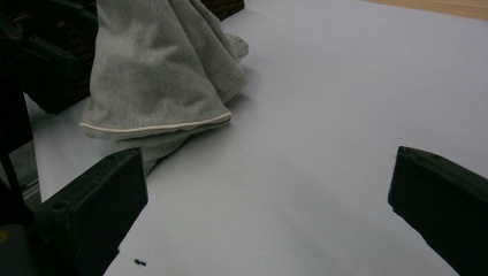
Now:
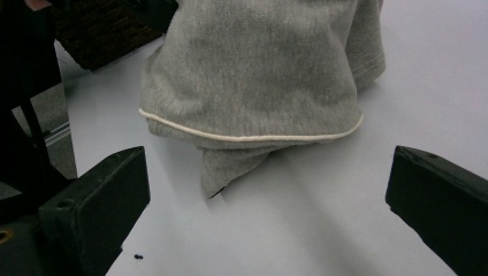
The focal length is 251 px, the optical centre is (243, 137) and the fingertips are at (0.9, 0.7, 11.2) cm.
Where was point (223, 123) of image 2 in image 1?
[120, 122]
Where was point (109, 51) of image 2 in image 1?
[69, 97]
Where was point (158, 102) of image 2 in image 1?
[89, 116]
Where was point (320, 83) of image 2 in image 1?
[176, 92]
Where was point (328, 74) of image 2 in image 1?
[177, 86]
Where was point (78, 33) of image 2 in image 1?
[42, 87]
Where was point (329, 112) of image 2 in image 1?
[188, 109]
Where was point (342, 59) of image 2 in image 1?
[186, 76]
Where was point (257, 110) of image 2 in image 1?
[142, 113]
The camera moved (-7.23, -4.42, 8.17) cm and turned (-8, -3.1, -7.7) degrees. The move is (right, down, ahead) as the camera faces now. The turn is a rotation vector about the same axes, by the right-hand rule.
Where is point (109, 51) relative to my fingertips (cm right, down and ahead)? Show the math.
Match in image 1: (69, 97)
Lens distortion: small, but there's too little parallax to triangulate reliably
Depth ≈ 28.9 cm
Right of the camera ≈ -15.5 cm
Down from the camera ≈ -10.1 cm
From the fingertips = (right, down, depth) - fingertips = (-15.5, -10.1, 28.9) - (0.9, 0.7, 11.2) = (-16.4, -10.8, 17.7) cm
Would the fingertips close on that exact spot? no
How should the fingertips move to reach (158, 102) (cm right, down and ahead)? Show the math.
Match in image 1: (89, 116)
Lens distortion: small
Corrected for the turn = (89, 116) rotated by (8, 3.1, 7.7) degrees = (110, 62)
Shift in x = 110 - 158 = -48 px
Pixels from centre = 110 - 243 = -133 px
Depth = (focal length · move right - pixels from centre · move ahead) / shift = (251 · (-7.23) - (-133) · 8.17) / (-48) = (-1814.73 - (-1086.61)) / (-48) = -728.12 / (-48) = 15.2 cm
Right of the camera = (x - centre x) · depth / focal length = (158 - 243) · 15.2 / 251 = -5.1 cm
Down from the camera = (y - centre y) · depth / focal length = (102 - 137) · 15.2 / 251 = -2.1 cm
From the fingertips = (right, down, depth) - fingertips = (-5.1, -2.1, 15.2) - (0.9, 0.7, 11.2) = (-6.0, -2.8, 4.0) cm
Would the fingertips close on that exact spot? no
